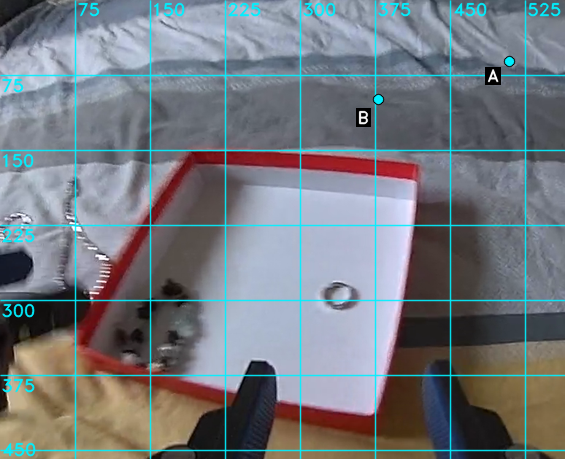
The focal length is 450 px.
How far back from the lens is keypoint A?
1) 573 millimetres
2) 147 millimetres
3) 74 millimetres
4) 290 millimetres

1

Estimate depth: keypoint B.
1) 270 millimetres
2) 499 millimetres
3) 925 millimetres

2

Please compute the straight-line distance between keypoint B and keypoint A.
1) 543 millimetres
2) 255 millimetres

2

